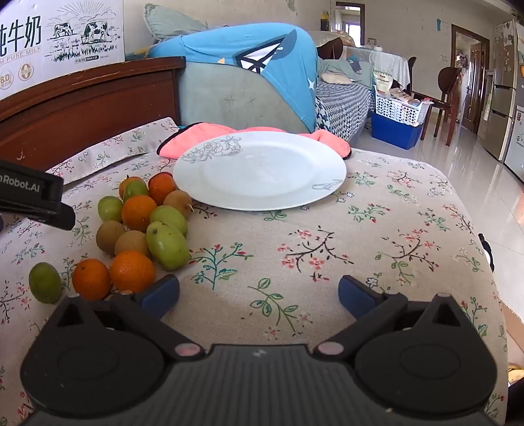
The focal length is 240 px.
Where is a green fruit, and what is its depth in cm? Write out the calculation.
Location: (166, 242)
Endpoints: (154, 221), (180, 267)
Span in pixels = sqrt((180 - 154)**2 + (267 - 221)**2) = 53 px
Actual span ~ 3.6 cm
Depth = focal length * actual span / span in pixels = 240 * 3.6 / 53 = 16.3 cm
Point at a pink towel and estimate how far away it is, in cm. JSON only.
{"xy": [195, 133], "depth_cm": 36.6}
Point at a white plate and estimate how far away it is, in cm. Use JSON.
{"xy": [246, 170], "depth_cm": 28.7}
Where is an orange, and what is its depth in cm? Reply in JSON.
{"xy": [131, 268], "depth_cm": 13.6}
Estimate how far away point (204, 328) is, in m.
0.129
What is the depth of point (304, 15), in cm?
176.8
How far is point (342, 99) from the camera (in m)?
0.838
